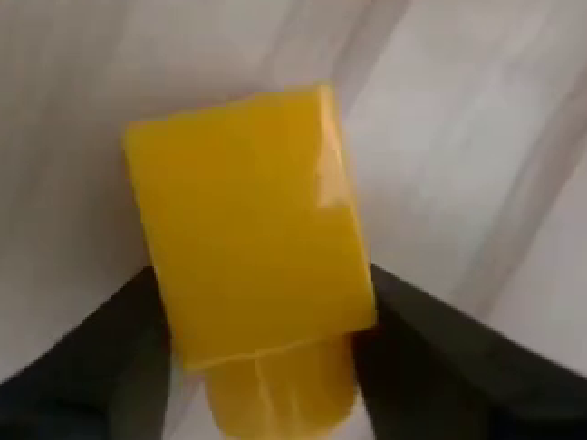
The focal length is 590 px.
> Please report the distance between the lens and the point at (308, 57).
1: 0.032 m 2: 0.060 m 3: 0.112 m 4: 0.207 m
3
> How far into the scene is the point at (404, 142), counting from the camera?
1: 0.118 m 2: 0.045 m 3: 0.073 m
1
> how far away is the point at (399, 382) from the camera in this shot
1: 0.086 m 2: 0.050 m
1
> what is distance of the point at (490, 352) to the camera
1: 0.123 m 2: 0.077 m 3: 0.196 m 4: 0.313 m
2
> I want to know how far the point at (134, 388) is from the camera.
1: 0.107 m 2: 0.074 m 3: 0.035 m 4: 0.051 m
2
